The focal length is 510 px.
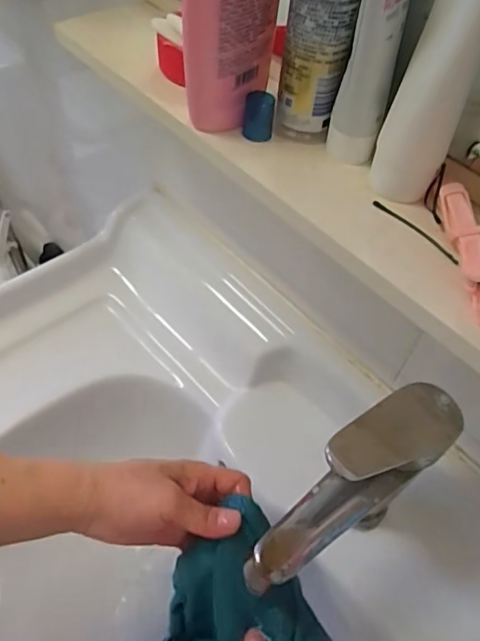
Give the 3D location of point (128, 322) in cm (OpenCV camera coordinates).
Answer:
(-12.4, 0.1, 58.1)

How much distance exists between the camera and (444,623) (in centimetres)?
44.1

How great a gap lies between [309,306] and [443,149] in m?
0.27

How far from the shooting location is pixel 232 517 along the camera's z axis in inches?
15.21

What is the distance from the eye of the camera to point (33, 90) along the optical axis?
3.844 feet

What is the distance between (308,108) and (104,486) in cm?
28.7

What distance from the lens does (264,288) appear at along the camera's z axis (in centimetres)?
55.3

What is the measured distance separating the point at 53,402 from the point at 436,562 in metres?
0.39

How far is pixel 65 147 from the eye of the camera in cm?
133.7

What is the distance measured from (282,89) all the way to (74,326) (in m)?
0.37

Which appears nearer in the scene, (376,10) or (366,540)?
(376,10)

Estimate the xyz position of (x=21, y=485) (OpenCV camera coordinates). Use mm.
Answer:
(-144, 107, 351)

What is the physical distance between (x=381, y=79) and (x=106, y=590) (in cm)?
51.5

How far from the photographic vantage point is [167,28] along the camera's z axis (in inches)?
13.71

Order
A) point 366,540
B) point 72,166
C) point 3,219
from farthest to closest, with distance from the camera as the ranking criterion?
point 72,166 > point 3,219 > point 366,540

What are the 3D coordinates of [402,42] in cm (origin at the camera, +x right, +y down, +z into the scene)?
(9.1, -15.5, 27.4)

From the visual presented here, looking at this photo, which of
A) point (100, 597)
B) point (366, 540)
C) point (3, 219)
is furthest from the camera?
point (3, 219)

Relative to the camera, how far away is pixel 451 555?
0.45 m

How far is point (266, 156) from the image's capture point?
316mm

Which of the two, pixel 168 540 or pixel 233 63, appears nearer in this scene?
pixel 233 63

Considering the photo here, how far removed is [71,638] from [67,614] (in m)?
0.02

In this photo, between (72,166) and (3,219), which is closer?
(3,219)

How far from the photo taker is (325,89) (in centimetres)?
29.9
